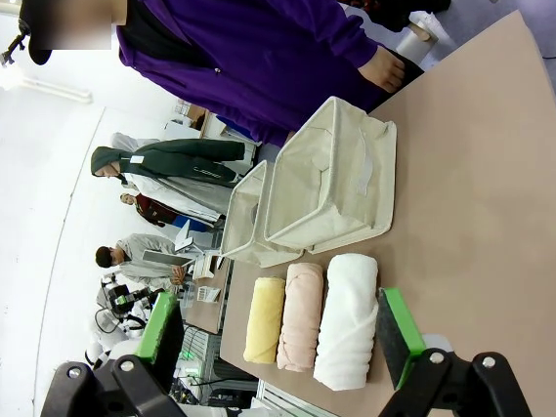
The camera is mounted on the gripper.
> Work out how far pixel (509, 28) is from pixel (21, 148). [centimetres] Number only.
613.8
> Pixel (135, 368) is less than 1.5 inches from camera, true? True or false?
false
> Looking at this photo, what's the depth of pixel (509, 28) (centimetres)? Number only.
40.2
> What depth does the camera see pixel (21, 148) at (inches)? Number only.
179.8
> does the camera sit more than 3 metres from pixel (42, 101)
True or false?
true
